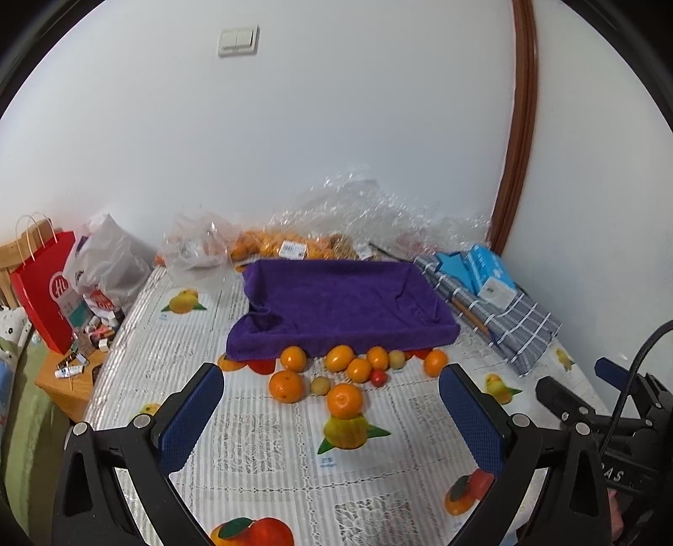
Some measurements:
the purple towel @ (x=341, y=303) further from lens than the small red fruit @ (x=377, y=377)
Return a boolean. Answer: True
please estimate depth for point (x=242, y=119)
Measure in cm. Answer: 47
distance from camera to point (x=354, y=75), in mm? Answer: 445
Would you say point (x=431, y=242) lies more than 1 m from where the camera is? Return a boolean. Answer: False
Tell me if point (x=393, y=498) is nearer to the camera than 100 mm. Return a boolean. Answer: False
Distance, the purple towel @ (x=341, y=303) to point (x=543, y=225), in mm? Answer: 643
